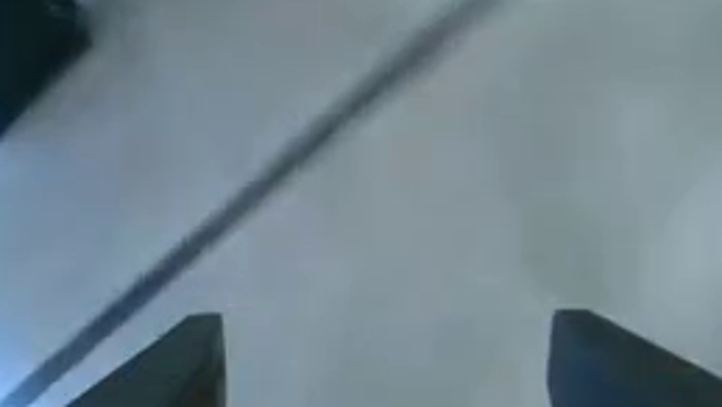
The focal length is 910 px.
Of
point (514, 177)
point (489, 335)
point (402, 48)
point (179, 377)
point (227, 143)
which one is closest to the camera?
point (179, 377)

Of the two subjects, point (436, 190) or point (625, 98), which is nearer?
point (625, 98)

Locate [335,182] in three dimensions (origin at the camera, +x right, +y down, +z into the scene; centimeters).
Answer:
(-4.9, -3.9, 167.6)

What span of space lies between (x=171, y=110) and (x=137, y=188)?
0.213 m

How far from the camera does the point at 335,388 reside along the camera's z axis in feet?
4.729

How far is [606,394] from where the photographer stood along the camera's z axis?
9.1 cm

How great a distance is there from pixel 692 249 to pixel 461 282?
0.346 m

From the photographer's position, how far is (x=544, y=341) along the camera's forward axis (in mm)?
1276

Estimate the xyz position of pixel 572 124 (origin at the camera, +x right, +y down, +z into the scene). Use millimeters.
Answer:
(331, -126, 1439)

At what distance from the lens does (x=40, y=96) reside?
2541 millimetres

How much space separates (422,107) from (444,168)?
0.521 feet

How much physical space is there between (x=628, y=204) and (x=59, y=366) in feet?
3.969

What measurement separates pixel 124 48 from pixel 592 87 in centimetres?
140.2

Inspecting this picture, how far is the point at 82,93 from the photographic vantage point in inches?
94.87

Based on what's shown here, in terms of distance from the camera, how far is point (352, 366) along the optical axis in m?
1.445

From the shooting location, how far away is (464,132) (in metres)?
1.560

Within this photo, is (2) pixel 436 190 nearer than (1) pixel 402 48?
Yes

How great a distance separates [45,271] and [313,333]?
864 millimetres

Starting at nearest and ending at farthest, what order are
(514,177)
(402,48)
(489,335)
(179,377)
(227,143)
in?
1. (179,377)
2. (489,335)
3. (514,177)
4. (402,48)
5. (227,143)

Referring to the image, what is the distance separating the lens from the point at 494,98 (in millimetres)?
1555

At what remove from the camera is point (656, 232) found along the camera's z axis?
4.145ft

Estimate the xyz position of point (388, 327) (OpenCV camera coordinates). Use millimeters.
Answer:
(42, 196, 1440)
